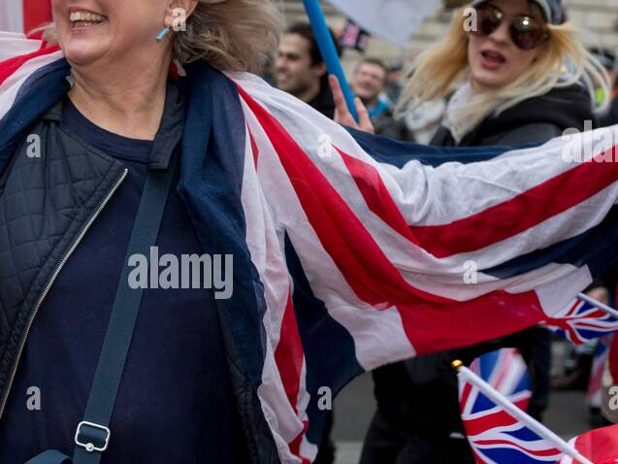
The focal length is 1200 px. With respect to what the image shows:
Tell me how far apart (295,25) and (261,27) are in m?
3.37

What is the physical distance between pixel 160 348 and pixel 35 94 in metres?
0.55

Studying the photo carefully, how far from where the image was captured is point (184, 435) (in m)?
2.18

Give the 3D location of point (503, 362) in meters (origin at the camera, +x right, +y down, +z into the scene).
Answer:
(0.46, 0.32, 2.93)

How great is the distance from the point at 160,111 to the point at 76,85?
0.57 ft

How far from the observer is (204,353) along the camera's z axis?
2210 mm

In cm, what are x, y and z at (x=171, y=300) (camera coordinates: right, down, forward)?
(-25, 12, 218)

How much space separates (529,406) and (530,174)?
768 millimetres

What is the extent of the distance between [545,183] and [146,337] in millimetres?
908

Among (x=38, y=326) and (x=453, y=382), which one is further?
(x=453, y=382)

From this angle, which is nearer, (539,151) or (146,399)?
(146,399)

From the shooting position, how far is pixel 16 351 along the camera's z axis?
2.09 m

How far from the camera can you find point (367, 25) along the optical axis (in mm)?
4179

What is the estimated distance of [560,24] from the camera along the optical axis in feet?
11.0

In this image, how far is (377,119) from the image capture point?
5.09 m

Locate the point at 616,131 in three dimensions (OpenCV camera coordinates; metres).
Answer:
(0.62, -0.20, 2.56)

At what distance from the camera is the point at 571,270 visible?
2.64 meters

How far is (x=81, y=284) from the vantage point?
2149mm

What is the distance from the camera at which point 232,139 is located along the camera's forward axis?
2.32 metres

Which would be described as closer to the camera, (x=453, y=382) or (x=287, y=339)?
(x=287, y=339)

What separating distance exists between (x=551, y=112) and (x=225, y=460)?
136 cm
